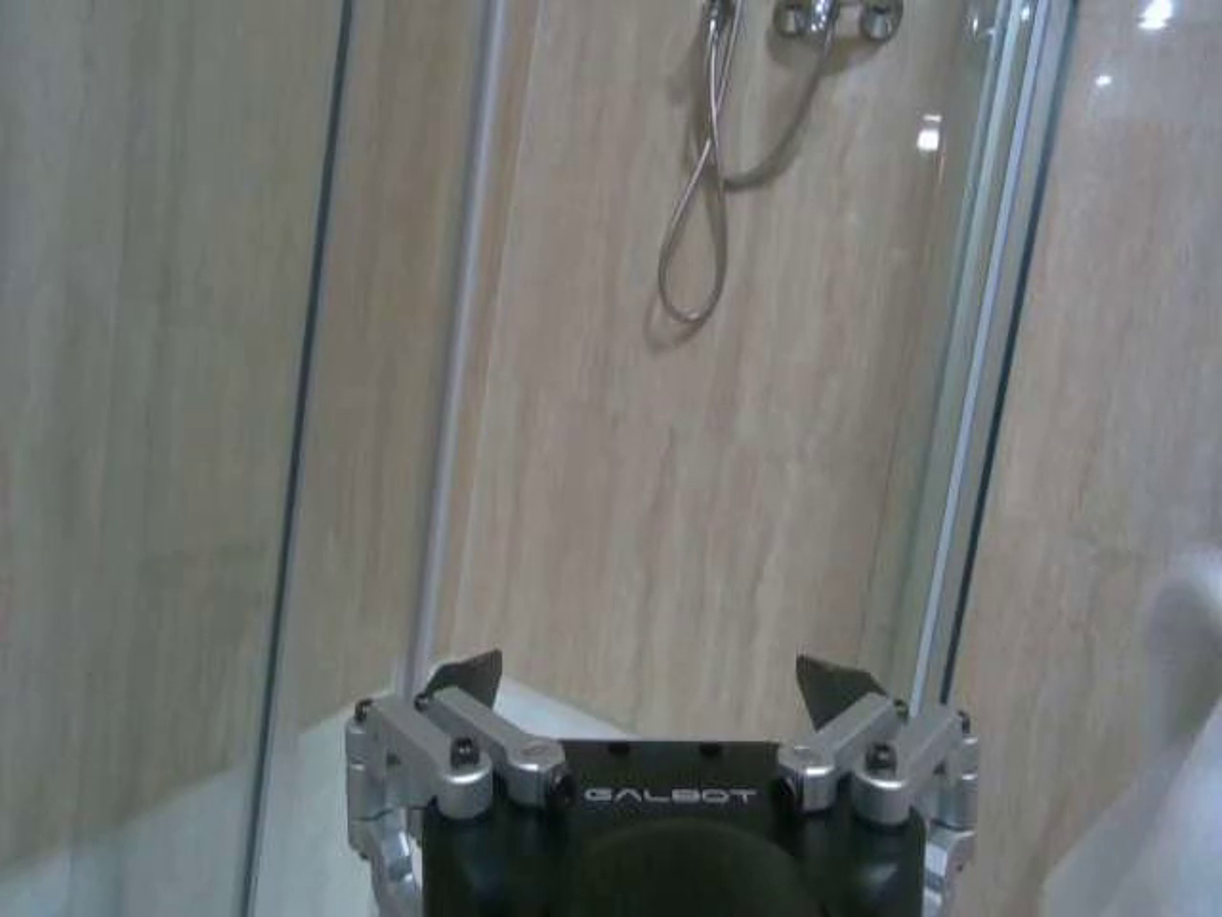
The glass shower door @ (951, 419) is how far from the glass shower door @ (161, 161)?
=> 1.051 m.
